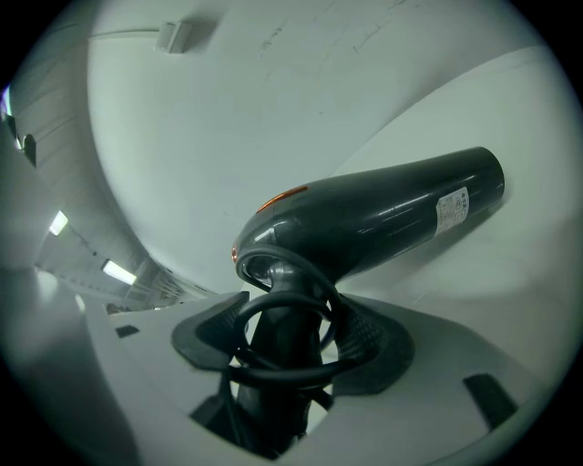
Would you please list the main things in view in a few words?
Hair dryer, black cord, gripper fingers, ceiling lights
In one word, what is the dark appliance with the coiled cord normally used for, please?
Drying
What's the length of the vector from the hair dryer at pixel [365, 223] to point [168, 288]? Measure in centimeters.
592.3
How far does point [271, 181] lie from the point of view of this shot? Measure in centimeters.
41.3
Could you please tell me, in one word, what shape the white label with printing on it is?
Rectangular
